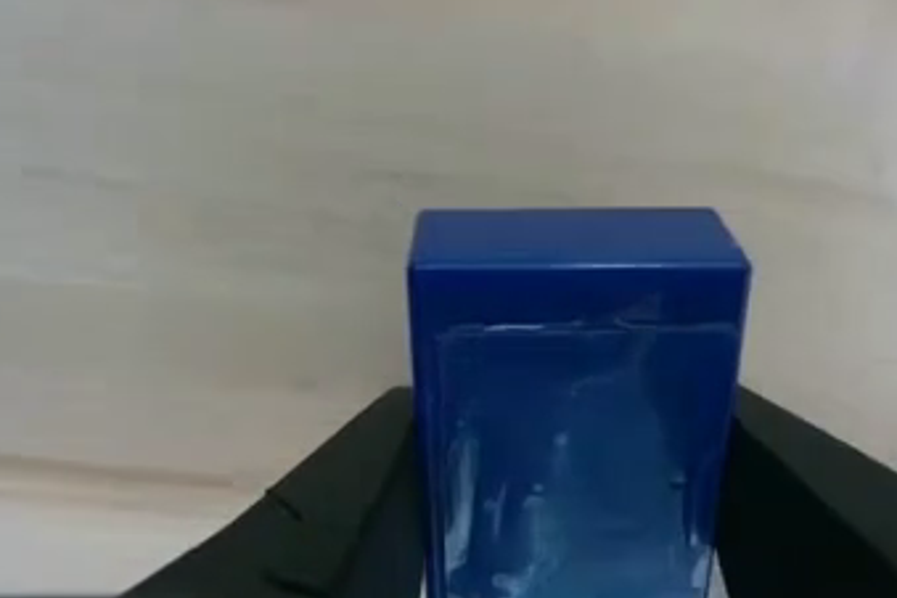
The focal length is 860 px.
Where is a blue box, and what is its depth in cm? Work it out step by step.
Position in the image: (572, 443)
Opposite edges: (422, 452), (726, 452)
Apparent span = 726 − 422 = 304 px
Actual span ≈ 3.0 cm
Distance from the camera = focal length × actual span ÷ apparent span = 860 × 3.0 ÷ 304 = 8.5 cm
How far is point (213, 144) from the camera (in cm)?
11.9
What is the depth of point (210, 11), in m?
0.112
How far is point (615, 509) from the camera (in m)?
0.087
